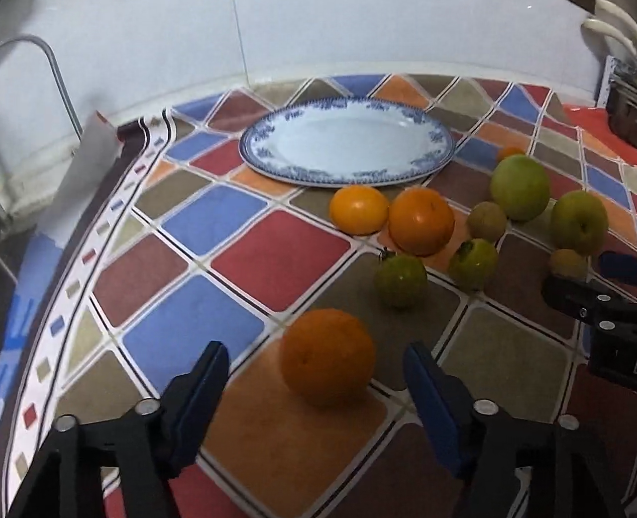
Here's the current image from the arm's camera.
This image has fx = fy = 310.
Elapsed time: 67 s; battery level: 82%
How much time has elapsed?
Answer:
67 s
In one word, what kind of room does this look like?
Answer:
Kitchen
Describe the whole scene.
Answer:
Orange and green fruits, along with a few small brownish ones, are spread over a surface with a colourful diamond pattern. An empty white oval plate with a blue decorated rim sits behind them near a pale wall. Dark gripper fingers reach in from the bottom, and another dark gripper is visible at the right.
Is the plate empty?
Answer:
Yes, there is nothing on the plate.
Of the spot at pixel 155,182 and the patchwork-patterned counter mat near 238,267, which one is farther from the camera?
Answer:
spot at pixel 155,182
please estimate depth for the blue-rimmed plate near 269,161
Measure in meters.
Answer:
0.263
